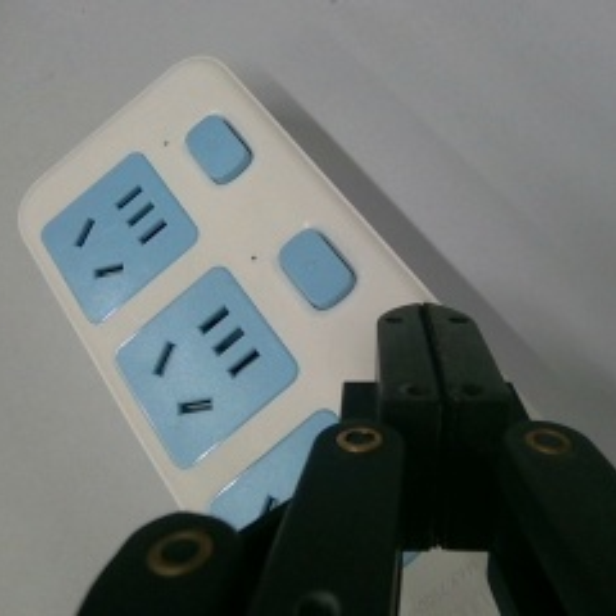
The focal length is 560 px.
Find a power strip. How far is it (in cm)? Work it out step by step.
Pixel: (227, 278)
Endpoints: (110, 386), (333, 185)
Size in the image = √((333 - 110)² + (386 - 185)²) = 300 px
Physical size ≈ 6.9 cm
Depth = focal length · physical size / size in the image = 560 · 6.9 / 300 = 12.9 cm
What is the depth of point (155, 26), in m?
0.19
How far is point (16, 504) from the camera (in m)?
0.16
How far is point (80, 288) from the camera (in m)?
0.14
